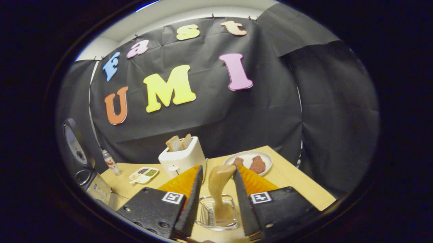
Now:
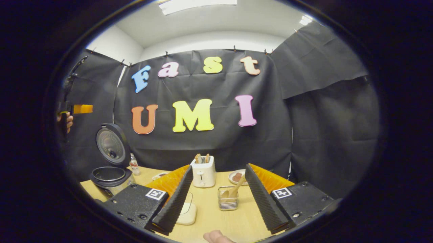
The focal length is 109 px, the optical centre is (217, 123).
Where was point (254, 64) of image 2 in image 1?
[238, 26]
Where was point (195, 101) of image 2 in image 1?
[169, 70]
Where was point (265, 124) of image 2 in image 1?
[264, 87]
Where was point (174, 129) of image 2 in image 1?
[147, 109]
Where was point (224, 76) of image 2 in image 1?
[202, 39]
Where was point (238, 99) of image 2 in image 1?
[224, 58]
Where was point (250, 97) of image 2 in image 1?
[239, 55]
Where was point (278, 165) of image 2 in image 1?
[288, 138]
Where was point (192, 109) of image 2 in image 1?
[166, 80]
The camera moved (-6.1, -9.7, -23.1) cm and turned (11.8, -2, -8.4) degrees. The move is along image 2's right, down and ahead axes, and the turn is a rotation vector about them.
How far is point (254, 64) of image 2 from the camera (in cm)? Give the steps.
Match in image 1: (238, 26)
Lens distortion: too large to triangulate
Depth ≈ 97.5 cm
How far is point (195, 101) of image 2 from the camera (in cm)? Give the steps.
Match in image 1: (169, 70)
Lens distortion: too large to triangulate
Depth ≈ 92.4 cm
